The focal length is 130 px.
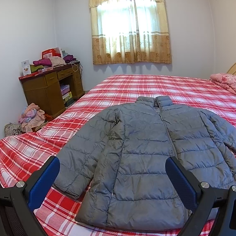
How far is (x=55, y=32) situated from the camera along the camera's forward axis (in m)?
2.201

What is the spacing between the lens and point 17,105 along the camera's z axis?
62.59 inches

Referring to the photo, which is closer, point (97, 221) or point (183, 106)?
point (97, 221)

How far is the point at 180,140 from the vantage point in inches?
15.65

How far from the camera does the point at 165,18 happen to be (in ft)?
5.537

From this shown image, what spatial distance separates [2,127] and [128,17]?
281.8cm

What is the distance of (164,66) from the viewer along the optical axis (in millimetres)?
2213

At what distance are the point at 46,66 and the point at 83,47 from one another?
99.0 centimetres

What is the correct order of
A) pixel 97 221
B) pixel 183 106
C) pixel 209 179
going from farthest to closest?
pixel 183 106 > pixel 209 179 > pixel 97 221

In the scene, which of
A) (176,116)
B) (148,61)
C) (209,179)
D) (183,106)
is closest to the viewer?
(209,179)

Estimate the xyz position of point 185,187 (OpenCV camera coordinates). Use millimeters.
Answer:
(49, 49, 72)

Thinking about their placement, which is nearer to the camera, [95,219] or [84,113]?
[95,219]

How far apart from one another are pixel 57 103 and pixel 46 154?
5.549ft

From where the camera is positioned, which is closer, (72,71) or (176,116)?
(176,116)

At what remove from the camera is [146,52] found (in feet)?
6.917

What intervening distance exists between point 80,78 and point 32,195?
2.768 metres

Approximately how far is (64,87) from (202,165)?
2.336 m

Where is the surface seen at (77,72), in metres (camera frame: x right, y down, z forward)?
(-0.826, -0.937, 2.403)

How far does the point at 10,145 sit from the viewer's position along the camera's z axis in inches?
17.15

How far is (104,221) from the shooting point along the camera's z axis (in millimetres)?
204

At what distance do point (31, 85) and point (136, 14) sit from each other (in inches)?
86.85

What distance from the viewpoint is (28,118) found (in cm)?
152.7

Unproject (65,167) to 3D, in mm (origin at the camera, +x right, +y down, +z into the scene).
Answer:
(-156, 148, 337)
